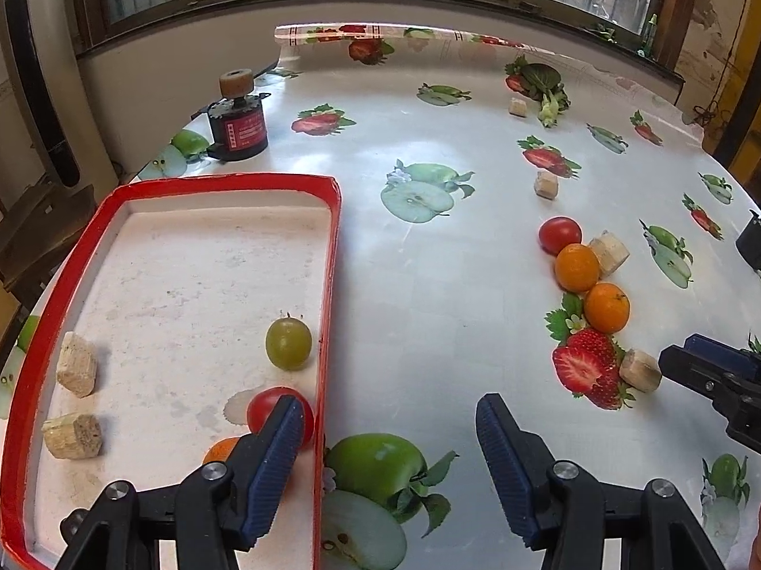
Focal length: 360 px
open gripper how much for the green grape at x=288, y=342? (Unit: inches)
Roughly 1.0 in.
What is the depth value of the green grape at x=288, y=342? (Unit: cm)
Roughly 17.9 cm.
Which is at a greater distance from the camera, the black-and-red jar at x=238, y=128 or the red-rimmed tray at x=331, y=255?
The black-and-red jar.
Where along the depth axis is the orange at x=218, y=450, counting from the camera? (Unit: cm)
Roughly 13.6 cm.
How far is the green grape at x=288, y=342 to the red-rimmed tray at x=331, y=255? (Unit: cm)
Roughly 6.0 cm.
